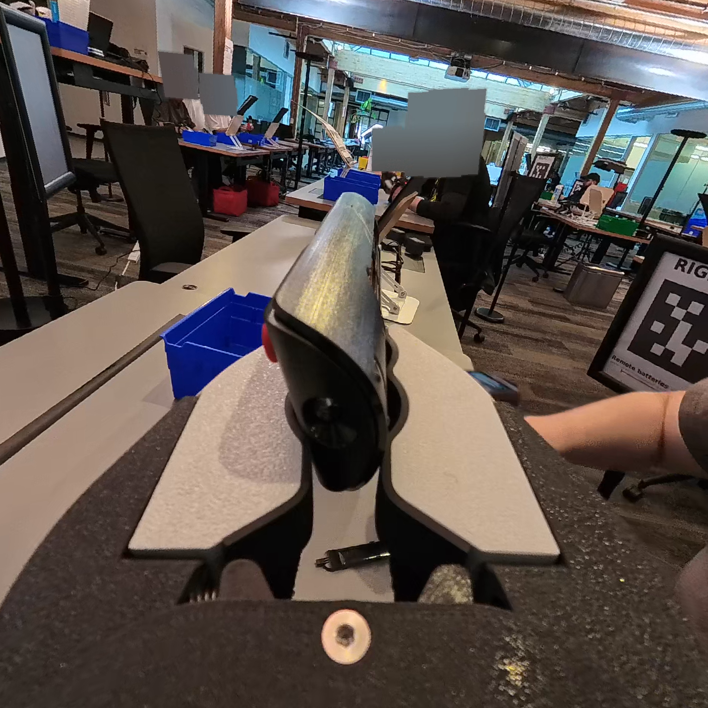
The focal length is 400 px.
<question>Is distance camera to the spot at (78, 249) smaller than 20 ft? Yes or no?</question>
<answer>Yes</answer>
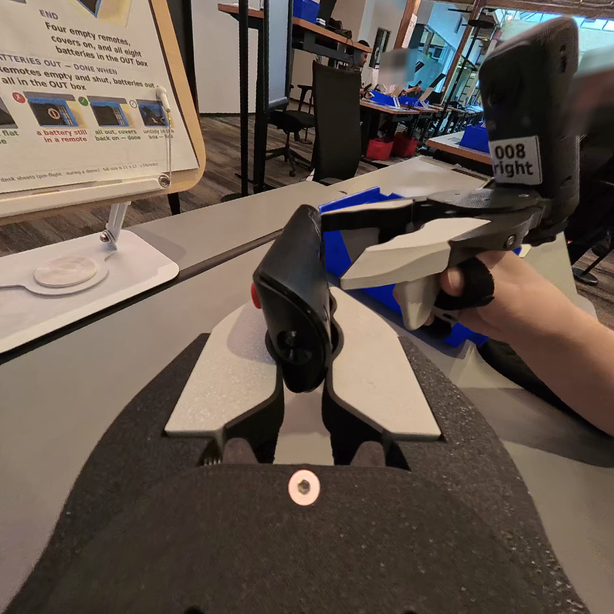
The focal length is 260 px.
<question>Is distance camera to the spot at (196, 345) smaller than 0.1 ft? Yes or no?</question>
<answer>No</answer>
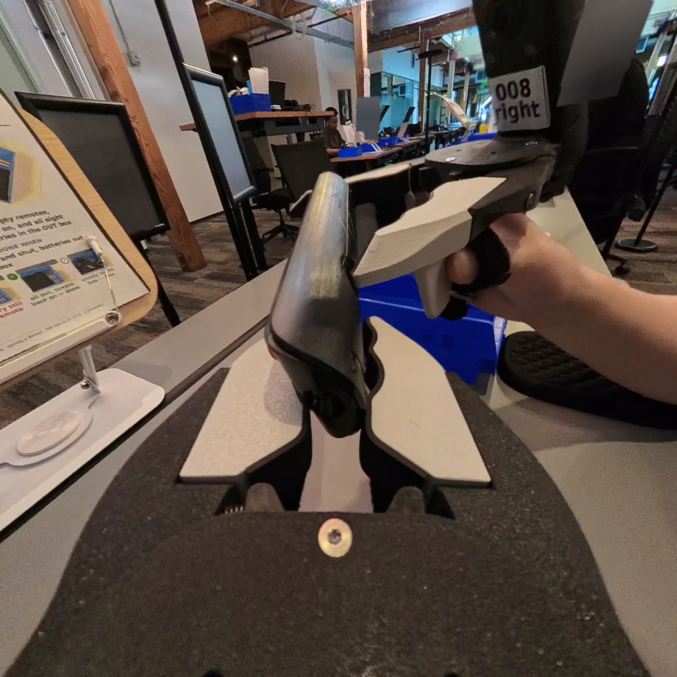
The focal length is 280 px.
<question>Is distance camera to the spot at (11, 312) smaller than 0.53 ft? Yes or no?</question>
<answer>No</answer>
